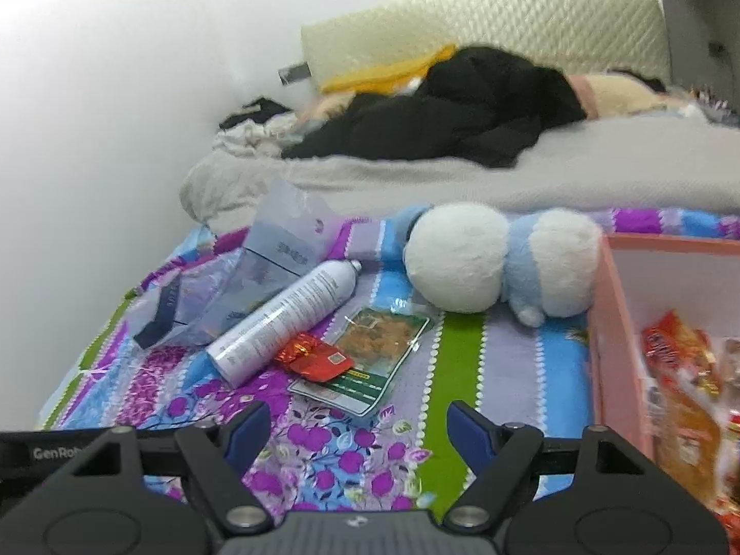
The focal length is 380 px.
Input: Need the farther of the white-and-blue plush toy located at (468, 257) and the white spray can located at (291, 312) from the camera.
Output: white spray can
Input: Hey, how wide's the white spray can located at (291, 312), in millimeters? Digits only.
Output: 52
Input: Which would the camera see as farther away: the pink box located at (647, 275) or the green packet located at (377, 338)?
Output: green packet
